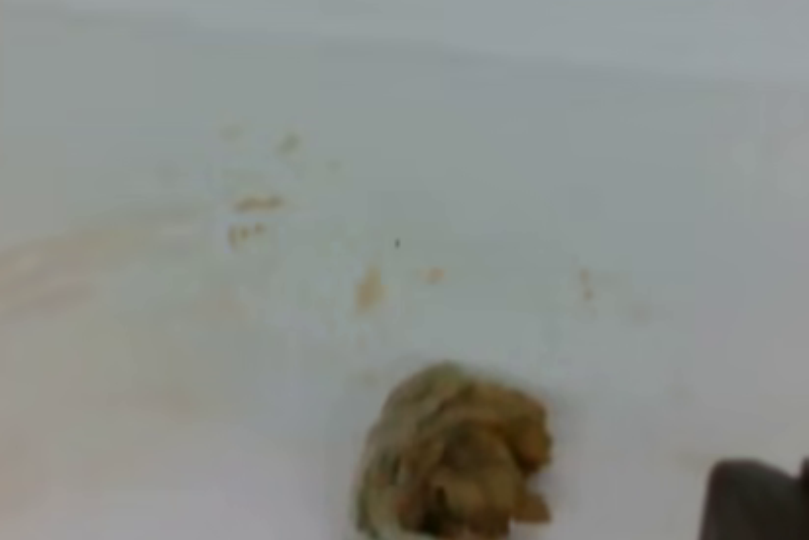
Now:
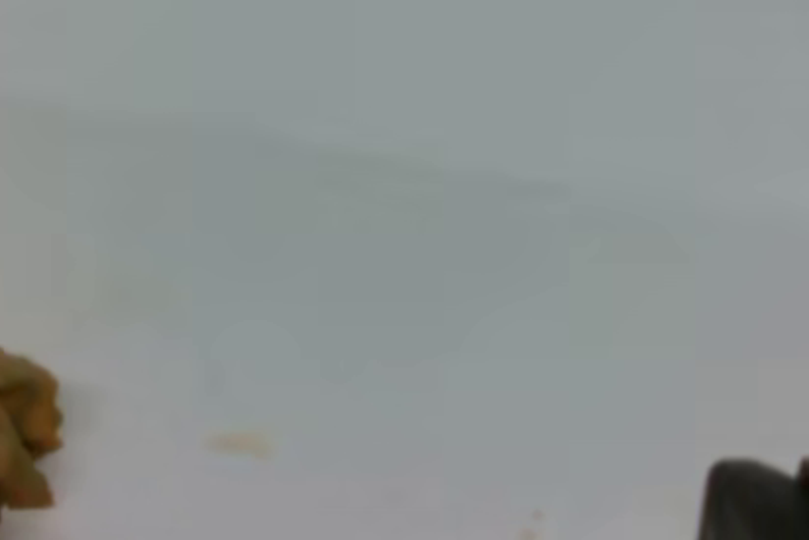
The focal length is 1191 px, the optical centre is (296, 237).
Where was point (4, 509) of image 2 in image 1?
[512, 522]
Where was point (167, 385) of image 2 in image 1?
[640, 392]
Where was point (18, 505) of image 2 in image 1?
[523, 519]
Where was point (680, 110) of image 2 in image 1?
out of view
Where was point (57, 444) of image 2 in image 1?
[550, 460]
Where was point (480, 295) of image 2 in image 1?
out of view
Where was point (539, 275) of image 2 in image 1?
out of view
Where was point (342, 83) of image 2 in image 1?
out of view
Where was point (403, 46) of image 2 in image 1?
out of view
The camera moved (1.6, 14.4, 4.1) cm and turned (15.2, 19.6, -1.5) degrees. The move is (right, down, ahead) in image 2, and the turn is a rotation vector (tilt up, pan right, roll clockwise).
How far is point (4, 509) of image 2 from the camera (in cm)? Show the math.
Match in image 1: (512, 522)
Lens distortion: small
Corrected for the turn = (512, 522) rotated by (-15.2, -19.6, 1.5) degrees = (86, 890)
Shift in y = 890 - 509 = 381 px
Pixels from centre = 890 - 237 = 653 px
Depth = (focal length * move down - pixels from centre * move ahead) / shift = (1191 * 14.4 - 653 * 4.1) / 381 = (17150.4 - 2677.3) / 381 = 14473.1 / 381 = 38.0 cm
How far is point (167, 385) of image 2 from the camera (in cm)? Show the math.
Match in image 1: (640, 392)
Lens distortion: small
Corrected for the turn = (640, 392) rotated by (-15.2, -19.6, 1.5) degrees = (222, 727)
Shift in y = 727 - 385 = 342 px
Pixels from centre = 727 - 237 = 490 px
Depth = (focal length * move down - pixels from centre * move ahead) / shift = (1191 * 14.4 - 490 * 4.1) / 342 = (17150.4 - 2009) / 342 = 15141.4 / 342 = 44.3 cm
